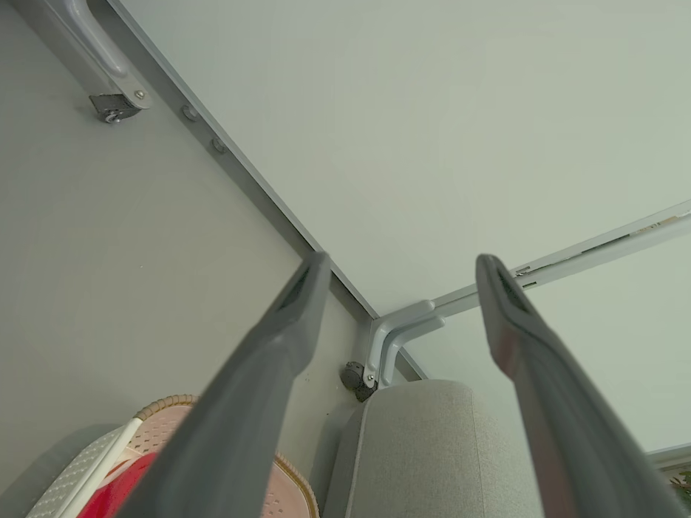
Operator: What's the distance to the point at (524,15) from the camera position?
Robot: 0.542 metres
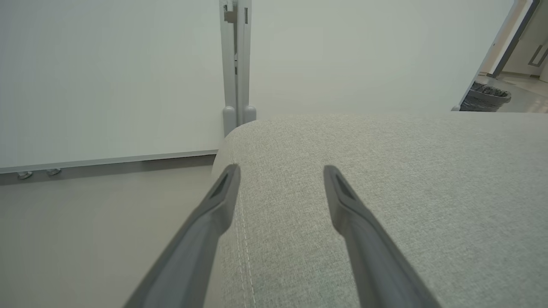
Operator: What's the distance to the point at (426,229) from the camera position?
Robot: 0.174 metres
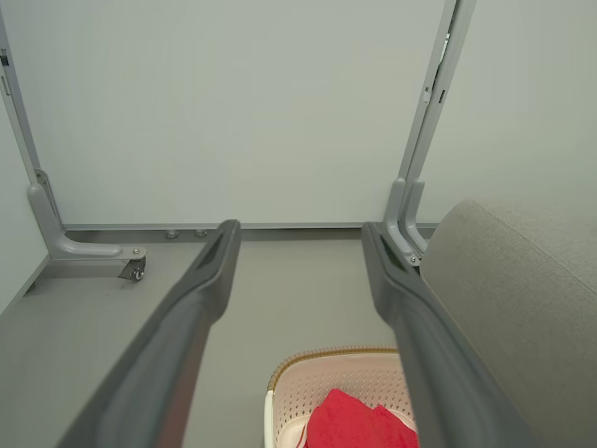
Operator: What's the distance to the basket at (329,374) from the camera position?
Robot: 0.507 metres
